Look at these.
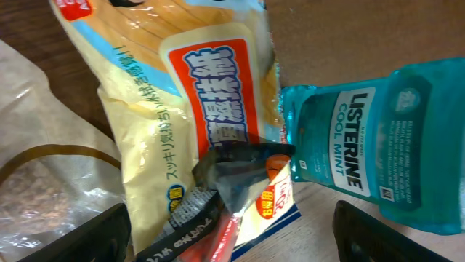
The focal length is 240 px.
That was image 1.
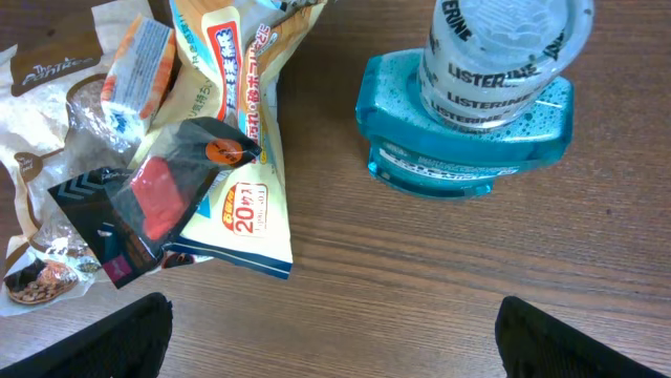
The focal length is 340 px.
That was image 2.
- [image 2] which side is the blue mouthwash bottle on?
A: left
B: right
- B
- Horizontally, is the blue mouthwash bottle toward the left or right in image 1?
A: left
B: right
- B
